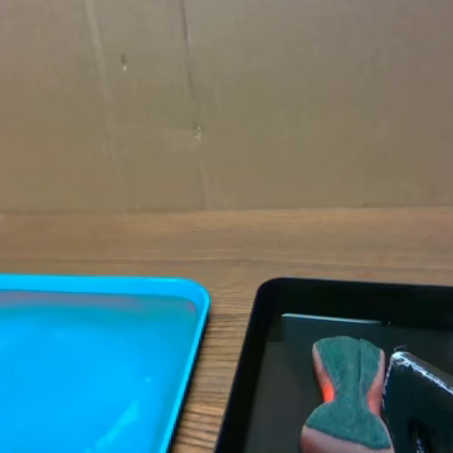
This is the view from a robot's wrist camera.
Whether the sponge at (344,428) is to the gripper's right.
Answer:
Yes.
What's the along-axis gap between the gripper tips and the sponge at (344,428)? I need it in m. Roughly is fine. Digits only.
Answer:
0.10
